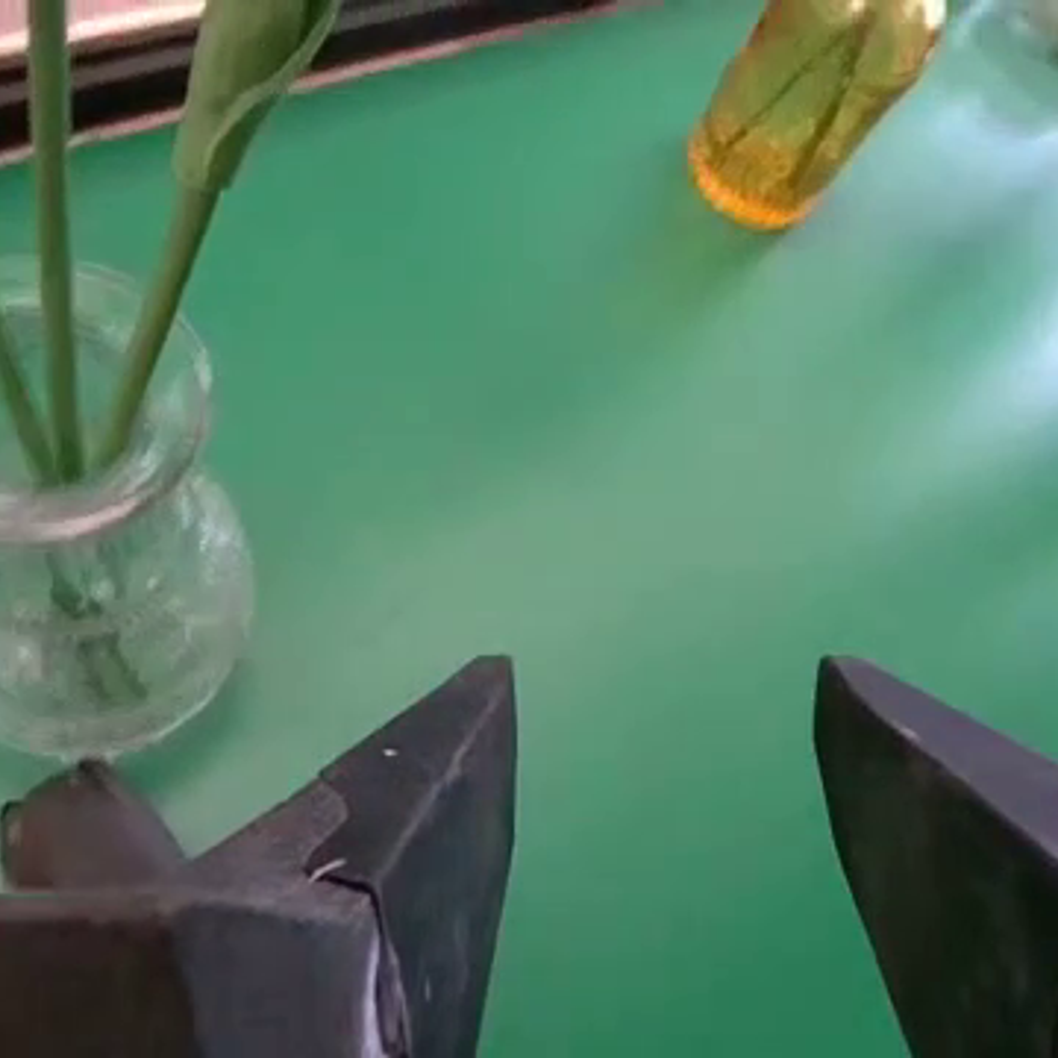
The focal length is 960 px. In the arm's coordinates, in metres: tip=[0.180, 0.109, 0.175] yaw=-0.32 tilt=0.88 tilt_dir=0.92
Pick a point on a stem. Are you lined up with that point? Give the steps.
Stem: at (163, 304)
Where the gripper would land if lowered straight down: (375, 885)
Offset right in the picture: about -0.065 m
Offset up in the picture: about 0.053 m
Picture right, in the arm's axes = (cos(yaw), sin(yaw)) = (cos(-0.32), sin(-0.32)) = (0.949, -0.315)
Picture up, in the arm's axes = (-sin(yaw), cos(yaw)) = (0.315, 0.949)
Move = offset right * picture right + offset up * picture up = -0.065 * (0.949, -0.315) + 0.053 * (0.315, 0.949) = (-0.045, 0.071) m
Goal = tip + move = (0.180, 0.109) + (-0.045, 0.071) = (0.135, 0.180) m
Distance to move = sqrt((-0.045)^2 + 0.071^2) = 0.084 m
Lined up (within 0.02 m)? 0.084 >= 0.02, so no
